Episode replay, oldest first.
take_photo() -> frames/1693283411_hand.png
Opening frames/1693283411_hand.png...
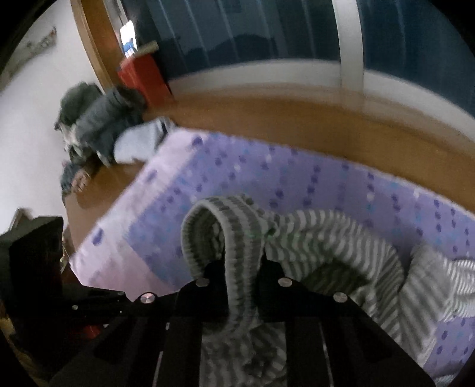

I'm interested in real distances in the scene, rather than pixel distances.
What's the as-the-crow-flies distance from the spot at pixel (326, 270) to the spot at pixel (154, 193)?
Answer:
29.7 cm
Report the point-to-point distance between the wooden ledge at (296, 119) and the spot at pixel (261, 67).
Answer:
17.4 cm
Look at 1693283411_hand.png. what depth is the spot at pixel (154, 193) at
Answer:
31.0 cm
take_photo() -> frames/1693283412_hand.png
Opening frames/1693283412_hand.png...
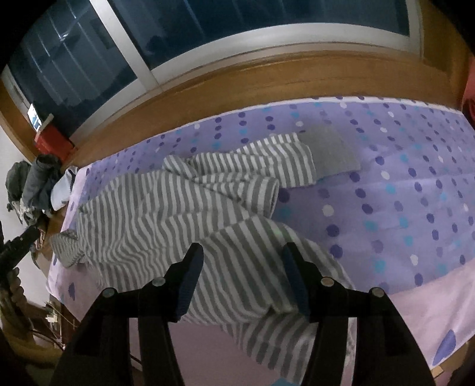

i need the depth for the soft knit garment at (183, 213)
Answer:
16.8 cm
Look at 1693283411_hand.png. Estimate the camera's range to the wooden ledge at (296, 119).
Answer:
24.5 cm
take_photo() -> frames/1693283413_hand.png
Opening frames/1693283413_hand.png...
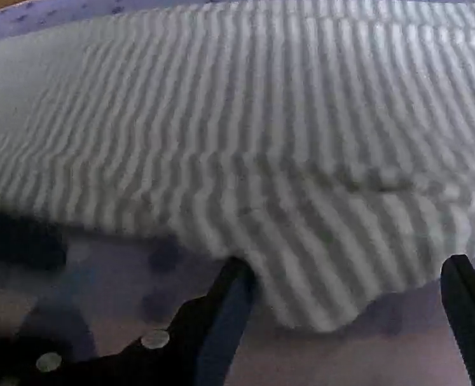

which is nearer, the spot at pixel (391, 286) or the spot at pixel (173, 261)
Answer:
The spot at pixel (391, 286)
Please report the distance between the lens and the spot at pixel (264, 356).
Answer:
13.3 cm
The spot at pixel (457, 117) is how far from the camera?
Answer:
16.8 cm
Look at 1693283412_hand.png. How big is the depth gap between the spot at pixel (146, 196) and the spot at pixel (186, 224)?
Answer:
2.8 cm
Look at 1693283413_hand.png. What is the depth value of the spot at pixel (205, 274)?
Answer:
15.6 cm
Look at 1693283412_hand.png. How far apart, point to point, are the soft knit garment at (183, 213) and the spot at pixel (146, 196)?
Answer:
6.2 cm
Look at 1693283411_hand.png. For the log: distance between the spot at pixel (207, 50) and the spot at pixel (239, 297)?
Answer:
49.6 cm
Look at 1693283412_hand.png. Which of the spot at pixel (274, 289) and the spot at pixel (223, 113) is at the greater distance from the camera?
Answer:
The spot at pixel (223, 113)
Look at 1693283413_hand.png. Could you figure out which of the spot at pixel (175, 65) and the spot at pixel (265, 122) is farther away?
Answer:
The spot at pixel (175, 65)
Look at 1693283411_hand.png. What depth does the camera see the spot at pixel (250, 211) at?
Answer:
10.4 cm
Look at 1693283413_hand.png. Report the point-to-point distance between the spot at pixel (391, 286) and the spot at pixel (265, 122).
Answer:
10.1 cm
